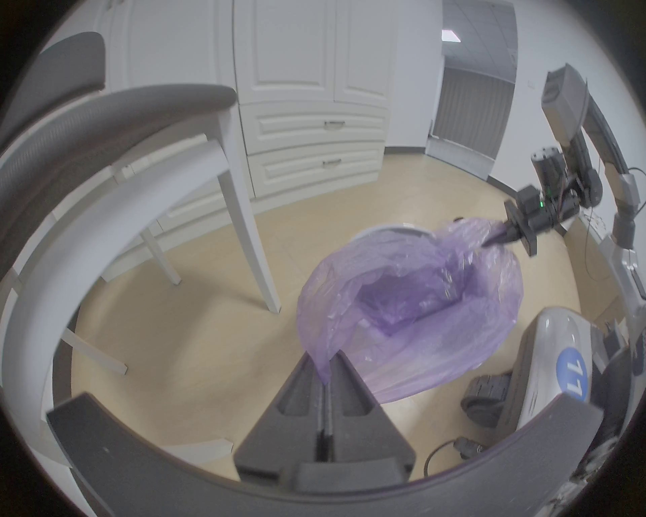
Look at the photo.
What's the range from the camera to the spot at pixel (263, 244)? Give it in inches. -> Roughly 24.0in.
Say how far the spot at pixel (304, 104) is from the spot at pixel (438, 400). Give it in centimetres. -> Roughly 99.5cm.
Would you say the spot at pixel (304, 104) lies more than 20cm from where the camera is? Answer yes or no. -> Yes.
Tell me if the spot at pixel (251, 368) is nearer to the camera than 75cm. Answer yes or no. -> Yes.
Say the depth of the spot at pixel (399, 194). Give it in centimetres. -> Roughly 93.9cm.
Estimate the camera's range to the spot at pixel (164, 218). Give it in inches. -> Roughly 19.6in.
